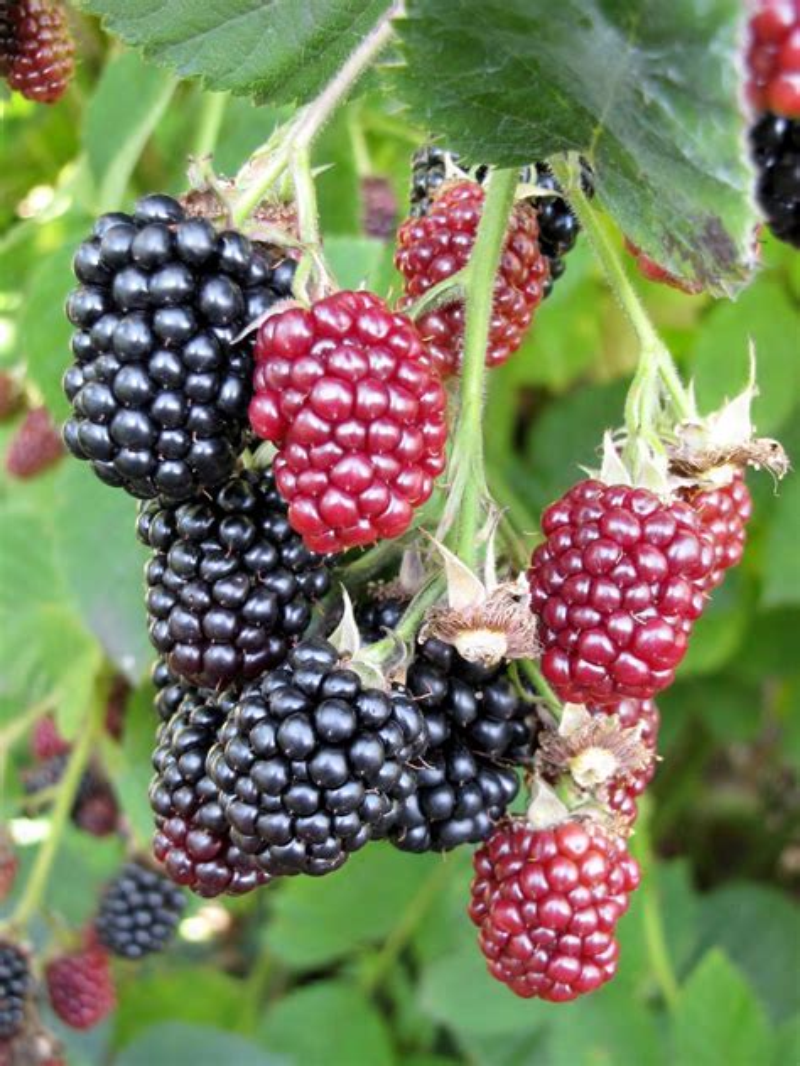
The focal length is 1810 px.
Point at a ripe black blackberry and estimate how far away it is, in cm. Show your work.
Position in the image: (166, 346)
Edges: (145, 498), (179, 204)
Span in the image = √((179 − 145)² + (498 − 204)²) = 296 px
Physical span ≈ 2.8 cm
Distance = focal length × physical span ÷ span in the image = 1810 × 2.8 ÷ 296 = 17.1 cm
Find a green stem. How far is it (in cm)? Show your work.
Position in the image: (476, 371)
Edges: (459, 557), (497, 172)
Span in the image = √((497 − 459)² + (557 − 172)²) = 387 px
Physical span ≈ 4.0 cm
Distance = focal length × physical span ÷ span in the image = 1810 × 4.0 ÷ 387 = 18.7 cm
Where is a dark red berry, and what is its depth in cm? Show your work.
Position in the image: (348, 417)
Edges: (335, 296), (365, 542)
Span in the image = √((365 − 335)² + (542 − 296)²) = 248 px
Physical span ≈ 2.3 cm
Distance = focal length × physical span ÷ span in the image = 1810 × 2.3 ÷ 248 = 16.8 cm
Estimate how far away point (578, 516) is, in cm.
18.7
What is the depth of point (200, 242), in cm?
16.9
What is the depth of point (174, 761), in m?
0.187
